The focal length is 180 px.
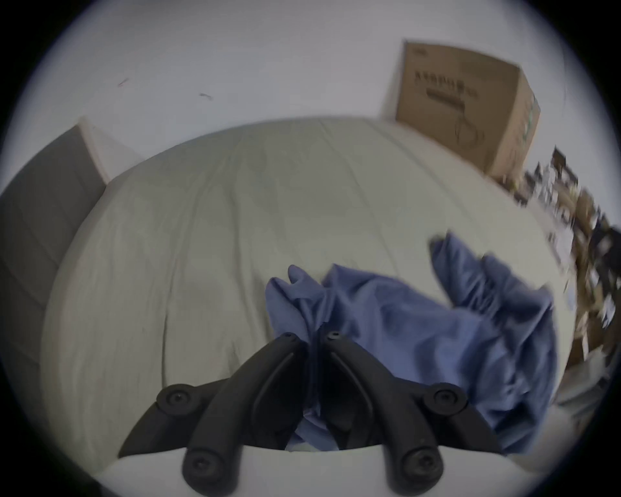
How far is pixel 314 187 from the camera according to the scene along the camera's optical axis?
0.992ft

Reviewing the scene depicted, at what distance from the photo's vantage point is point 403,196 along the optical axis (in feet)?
0.98

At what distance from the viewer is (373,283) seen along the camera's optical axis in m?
0.16

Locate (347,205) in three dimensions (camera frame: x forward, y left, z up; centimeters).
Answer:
(27.5, -5.7, 6.8)

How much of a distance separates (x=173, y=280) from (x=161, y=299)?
28 millimetres

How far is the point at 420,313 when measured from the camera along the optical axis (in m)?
0.15

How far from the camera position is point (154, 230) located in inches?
9.36

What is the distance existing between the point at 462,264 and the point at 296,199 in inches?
9.97

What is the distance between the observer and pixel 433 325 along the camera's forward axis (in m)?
0.14

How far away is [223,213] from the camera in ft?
0.85

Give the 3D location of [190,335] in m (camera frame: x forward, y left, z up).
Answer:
(0.146, 0.121, -0.086)

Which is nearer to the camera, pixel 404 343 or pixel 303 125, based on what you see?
pixel 404 343

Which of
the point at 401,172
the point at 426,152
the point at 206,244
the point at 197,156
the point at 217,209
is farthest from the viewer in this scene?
the point at 426,152

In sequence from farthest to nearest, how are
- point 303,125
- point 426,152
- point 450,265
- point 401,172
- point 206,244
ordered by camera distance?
point 303,125 > point 426,152 > point 401,172 > point 206,244 > point 450,265

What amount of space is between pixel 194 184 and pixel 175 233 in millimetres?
146

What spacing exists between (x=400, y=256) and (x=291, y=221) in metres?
0.15

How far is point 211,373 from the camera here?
12.6 cm

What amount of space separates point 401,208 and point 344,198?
9.8cm

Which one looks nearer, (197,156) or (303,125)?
(197,156)

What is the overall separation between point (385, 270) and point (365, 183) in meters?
0.19

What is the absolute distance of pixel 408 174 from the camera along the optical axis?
0.36 m

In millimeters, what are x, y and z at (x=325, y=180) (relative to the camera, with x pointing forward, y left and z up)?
(319, -27, 126)

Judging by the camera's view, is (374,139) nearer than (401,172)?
No
